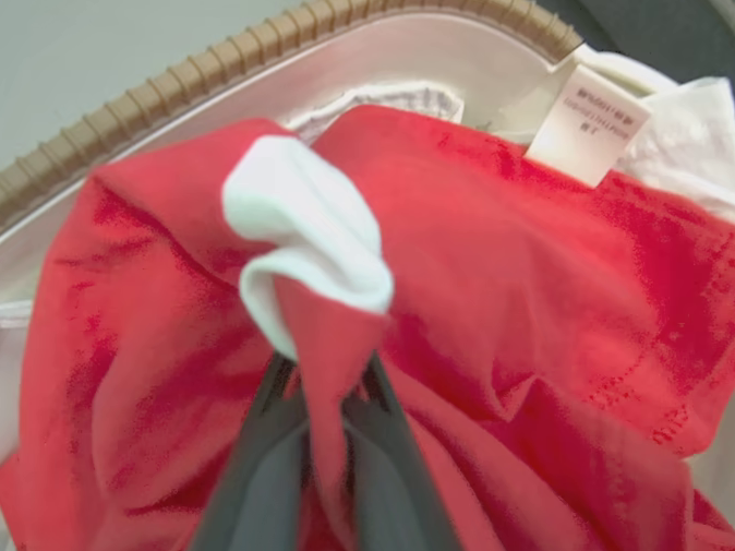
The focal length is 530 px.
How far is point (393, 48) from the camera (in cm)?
18.5
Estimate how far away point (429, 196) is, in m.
0.15
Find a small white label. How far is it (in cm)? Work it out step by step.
Pixel: (598, 114)
Opposite edges: (552, 109), (624, 151)
Size in the image = √((624 - 552)² + (151 - 109)²) = 83 px
Actual size ≈ 2.6 cm
Depth = focal length × actual size / size in the image = 530 × 2.6 / 83 = 16.6 cm
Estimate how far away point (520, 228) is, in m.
0.15
